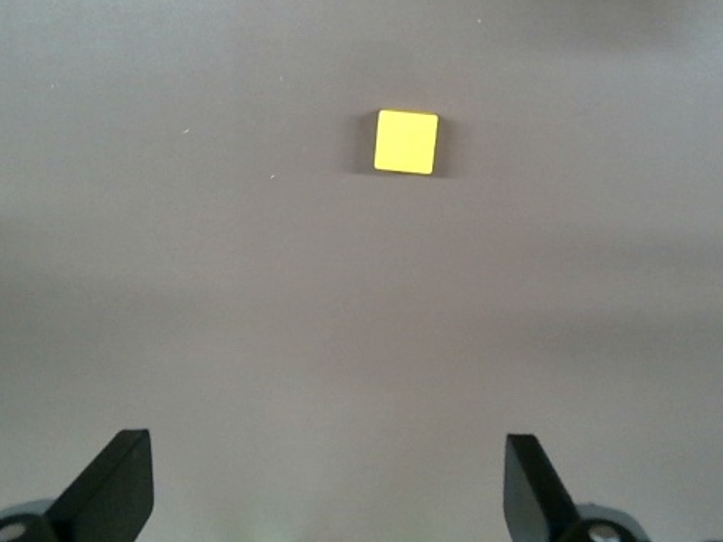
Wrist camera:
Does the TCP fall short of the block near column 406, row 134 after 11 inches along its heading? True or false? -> true
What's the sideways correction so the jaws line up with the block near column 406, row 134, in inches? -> right by 1.6
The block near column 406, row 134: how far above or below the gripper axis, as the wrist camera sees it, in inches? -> up by 4.0
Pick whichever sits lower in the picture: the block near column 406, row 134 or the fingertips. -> the fingertips
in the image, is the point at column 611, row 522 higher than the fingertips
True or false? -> false
